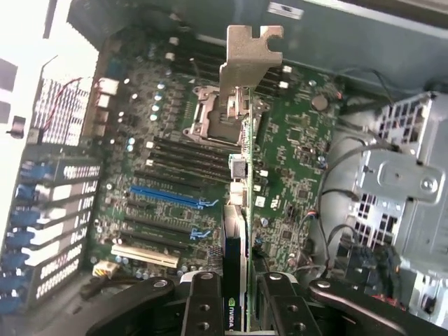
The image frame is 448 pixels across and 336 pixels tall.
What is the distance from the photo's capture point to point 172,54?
0.340 m

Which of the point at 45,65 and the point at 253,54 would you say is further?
the point at 45,65

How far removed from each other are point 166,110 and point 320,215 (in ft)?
0.834

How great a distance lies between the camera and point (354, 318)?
87 millimetres

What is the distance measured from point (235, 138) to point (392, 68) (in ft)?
0.644

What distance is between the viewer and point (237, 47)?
0.113 metres

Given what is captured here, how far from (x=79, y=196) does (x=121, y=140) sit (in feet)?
0.293

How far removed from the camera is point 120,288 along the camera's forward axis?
344 millimetres

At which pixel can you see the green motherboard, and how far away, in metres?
[297,161], 0.366 metres

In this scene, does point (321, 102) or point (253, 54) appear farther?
point (321, 102)

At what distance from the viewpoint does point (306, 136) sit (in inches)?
14.40

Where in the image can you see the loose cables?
(319,204)

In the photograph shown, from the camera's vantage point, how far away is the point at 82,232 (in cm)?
34.6

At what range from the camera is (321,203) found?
38.3 cm

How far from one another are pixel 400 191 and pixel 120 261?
0.342 meters

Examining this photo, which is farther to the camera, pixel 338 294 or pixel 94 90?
pixel 94 90

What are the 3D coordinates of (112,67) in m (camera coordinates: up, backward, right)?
(0.132, -0.347, -0.140)

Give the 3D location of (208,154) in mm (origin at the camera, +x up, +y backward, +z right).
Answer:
(22, -359, -19)

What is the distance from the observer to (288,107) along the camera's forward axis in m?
0.363
